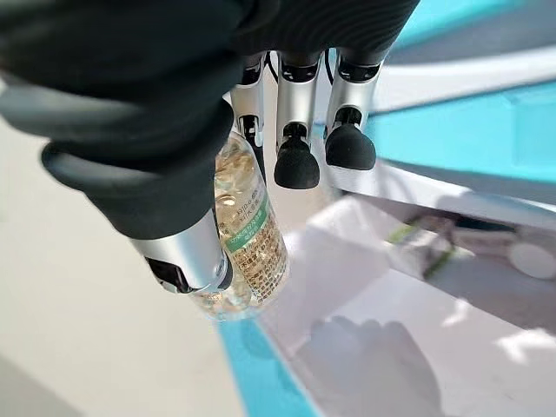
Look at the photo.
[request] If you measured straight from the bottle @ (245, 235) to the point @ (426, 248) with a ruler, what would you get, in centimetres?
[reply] They're about 25.1 cm apart.
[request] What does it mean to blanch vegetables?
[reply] Boil briefly, then cool in ice water
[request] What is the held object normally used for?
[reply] Holding liquid
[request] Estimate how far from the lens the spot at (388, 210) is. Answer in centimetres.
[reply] Looks like 28.6 cm.
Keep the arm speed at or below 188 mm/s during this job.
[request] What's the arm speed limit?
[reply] The arm speed limit is 188 mm/s.
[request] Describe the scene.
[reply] A black and silver robot hand grips a clear bottle with a green band on its label. Beside it is a white bin with a few small items inside. Bright turquoise and white surfaces surround the bin.
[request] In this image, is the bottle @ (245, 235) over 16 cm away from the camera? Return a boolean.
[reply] False
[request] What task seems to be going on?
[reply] The robot hand seems to be moving a bottle into or out of a white bin.
